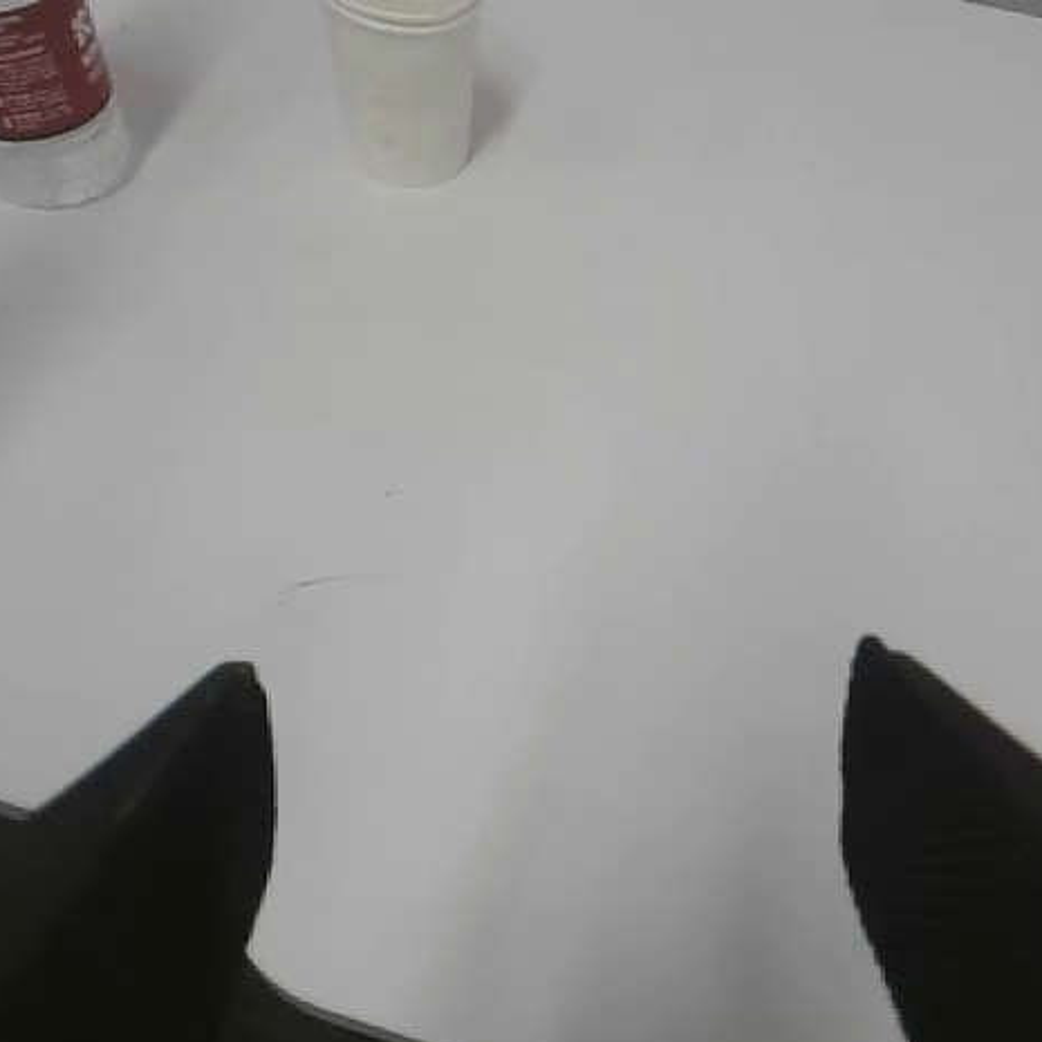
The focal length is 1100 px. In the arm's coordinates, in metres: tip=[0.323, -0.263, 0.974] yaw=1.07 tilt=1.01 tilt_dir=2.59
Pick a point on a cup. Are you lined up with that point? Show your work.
Cup: pixel (402, 54)
Going straight down, the gripper lands at: (483, 1031)
Error right in the picture ≈ -0.045 m
Error up in the picture ≈ 0.362 m
Picture right, in the arm's axes = (cos(yaw), sin(yaw)) = (cos(1.07), sin(1.07)) = (0.480, 0.877)
Picture up, in the arm's axes = (-sin(yaw), cos(yaw)) = (-0.877, 0.480)
Move = error right × picture right + error up × picture up = -0.045 × (0.480, 0.877) + 0.362 × (-0.877, 0.480) = (-0.339, 0.134) m
Target = tip + move = (0.323, -0.263) + (-0.339, 0.134) = (-0.016, -0.129) m
Length of the move = √((-0.339)² + 0.134²) = 0.365 m
Lined up (within 0.02 m)? 0.365 ≥ 0.02, so no
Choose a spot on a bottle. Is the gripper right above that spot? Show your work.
Bottle: pixel (23, 77)
Going straight down, the gripper lands at: (483, 1031)
Error right in the picture ≈ -0.192 m
Error up in the picture ≈ 0.338 m
Picture right, in the arm's axes = (cos(yaw), sin(yaw)) = (cos(1.07), sin(1.07)) = (0.480, 0.877)
Picture up, in the arm's axes = (-sin(yaw), cos(yaw)) = (-0.877, 0.480)
Move = error right × picture right + error up × picture up = -0.192 × (0.480, 0.877) + 0.338 × (-0.877, 0.480) = (-0.389, -0.006) m
Target = tip + move = (0.323, -0.263) + (-0.389, -0.006) = (-0.066, -0.269) m
Length of the move = √((-0.389)² + (-0.006)²) = 0.389 m
Lined up (within 0.02 m)? 0.389 ≥ 0.02, so no
